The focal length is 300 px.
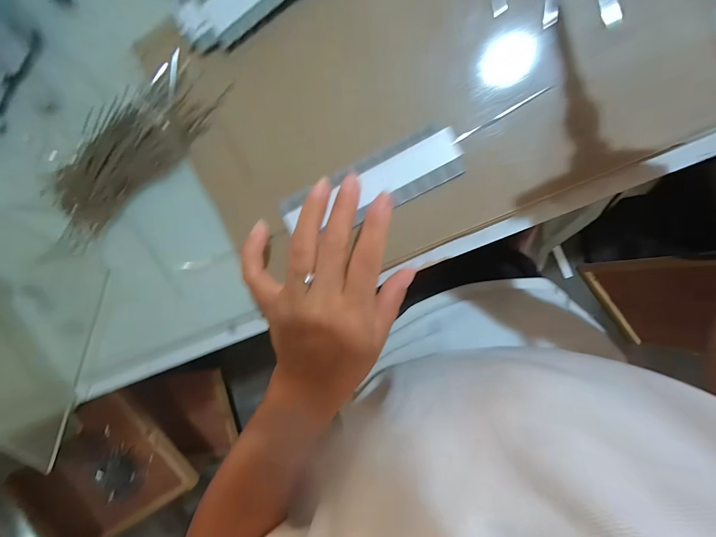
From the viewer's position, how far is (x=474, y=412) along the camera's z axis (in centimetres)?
20.2

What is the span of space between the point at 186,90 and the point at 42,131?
12.9 cm

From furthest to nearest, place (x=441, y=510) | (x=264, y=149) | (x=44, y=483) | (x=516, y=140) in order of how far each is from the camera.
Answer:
(x=44, y=483)
(x=264, y=149)
(x=516, y=140)
(x=441, y=510)

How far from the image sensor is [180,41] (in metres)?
0.208

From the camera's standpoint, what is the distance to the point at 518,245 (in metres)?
0.646

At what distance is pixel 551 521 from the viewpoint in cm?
14.2

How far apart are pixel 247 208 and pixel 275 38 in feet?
0.385

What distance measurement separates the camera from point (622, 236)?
31.76 inches

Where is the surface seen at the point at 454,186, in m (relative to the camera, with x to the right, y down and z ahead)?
(0.068, -0.058, 0.214)

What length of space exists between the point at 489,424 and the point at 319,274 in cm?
14.2

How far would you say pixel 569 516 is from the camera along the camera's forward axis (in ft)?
0.458

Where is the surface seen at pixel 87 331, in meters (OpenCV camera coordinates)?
(-0.217, 0.050, 0.243)

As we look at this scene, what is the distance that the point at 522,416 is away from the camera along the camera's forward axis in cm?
18.4

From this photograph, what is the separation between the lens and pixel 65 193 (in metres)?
0.236

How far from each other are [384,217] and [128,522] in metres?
1.095

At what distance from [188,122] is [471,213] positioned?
0.213m

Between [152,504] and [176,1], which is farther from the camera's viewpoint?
[152,504]

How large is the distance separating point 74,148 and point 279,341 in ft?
0.693

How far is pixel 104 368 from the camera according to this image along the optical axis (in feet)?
0.851

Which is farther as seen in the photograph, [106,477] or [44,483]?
[44,483]

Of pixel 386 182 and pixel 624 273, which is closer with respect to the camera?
pixel 386 182

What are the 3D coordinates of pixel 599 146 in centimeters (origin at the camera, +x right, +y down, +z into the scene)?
(15.3, -7.7, 19.1)

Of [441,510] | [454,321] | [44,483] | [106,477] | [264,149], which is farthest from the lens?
[44,483]
